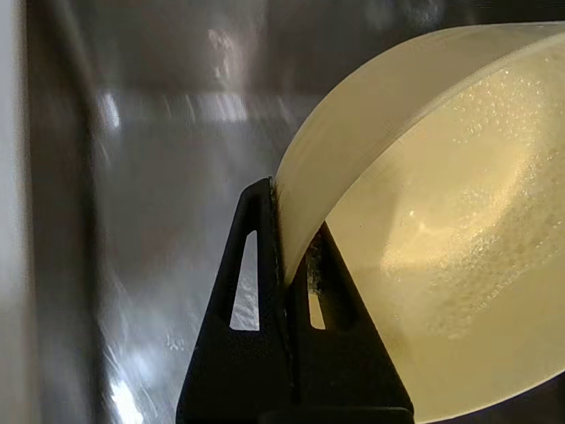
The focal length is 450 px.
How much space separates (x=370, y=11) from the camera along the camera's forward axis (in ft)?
1.158

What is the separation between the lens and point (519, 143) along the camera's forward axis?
0.497ft

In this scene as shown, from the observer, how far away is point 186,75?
0.405m

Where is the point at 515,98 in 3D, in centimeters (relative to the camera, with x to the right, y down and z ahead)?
(6.9, -3.4, 14.2)

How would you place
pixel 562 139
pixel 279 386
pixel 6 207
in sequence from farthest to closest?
pixel 6 207 → pixel 562 139 → pixel 279 386

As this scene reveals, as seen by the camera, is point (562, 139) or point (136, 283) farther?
point (136, 283)

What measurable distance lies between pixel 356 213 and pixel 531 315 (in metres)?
0.064

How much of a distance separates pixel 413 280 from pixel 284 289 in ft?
0.273

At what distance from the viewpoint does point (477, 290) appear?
161 millimetres

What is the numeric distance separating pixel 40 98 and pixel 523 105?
0.240 metres

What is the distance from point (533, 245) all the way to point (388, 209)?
0.048m

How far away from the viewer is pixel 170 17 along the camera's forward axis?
1.063 feet

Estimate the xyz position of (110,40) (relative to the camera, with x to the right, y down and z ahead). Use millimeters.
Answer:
(-135, -135, 338)

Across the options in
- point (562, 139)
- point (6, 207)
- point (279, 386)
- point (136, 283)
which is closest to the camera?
point (279, 386)

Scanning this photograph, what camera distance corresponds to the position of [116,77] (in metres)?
0.390

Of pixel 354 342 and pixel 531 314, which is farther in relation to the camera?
pixel 531 314

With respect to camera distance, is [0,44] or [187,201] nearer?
[0,44]

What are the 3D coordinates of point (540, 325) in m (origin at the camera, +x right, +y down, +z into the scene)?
(0.081, 0.036, 0.151)

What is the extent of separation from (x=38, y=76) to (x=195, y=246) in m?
0.229

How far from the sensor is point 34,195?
0.220 meters

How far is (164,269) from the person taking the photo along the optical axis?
1.378 feet

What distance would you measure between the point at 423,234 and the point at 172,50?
0.282 meters

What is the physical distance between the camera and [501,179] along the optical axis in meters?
0.158
